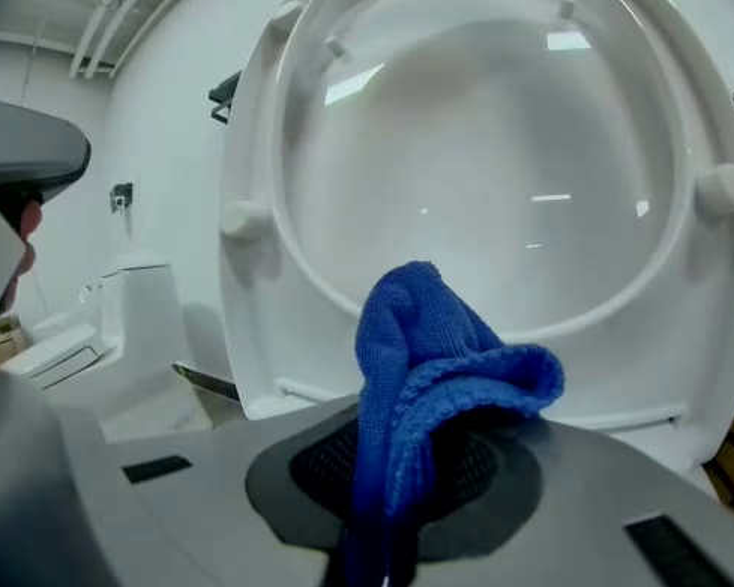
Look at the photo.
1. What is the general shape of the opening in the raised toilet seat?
Rounded, roughly oval
2. The spot at column 587, row 242 or the cloth at column 424, row 344, which one's closer? Use a full sentence.
In the depth comparison of the cloth at column 424, row 344 and the spot at column 587, row 242, the closer one is the cloth at column 424, row 344.
3. Distance of the spot at column 443, row 370 from the lens, in m? Roughly is fine. Use a full sentence.
From the viewpoint of this photo, the spot at column 443, row 370 is 0.08 m away.
4. whether the spot at column 479, row 370 is farther from the viewer than the spot at column 201, row 359
Return a boolean.
False
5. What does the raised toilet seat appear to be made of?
Smooth, glossy plastic
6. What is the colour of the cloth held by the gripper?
Blue
7. Next, the distance between the spot at column 329, row 425 and the cloth at column 424, row 344. Answer in m. Roughly is fine. Use a full sentence.
In the real scene, the spot at column 329, row 425 and the cloth at column 424, row 344 are separated by 0.05 m, point to point.
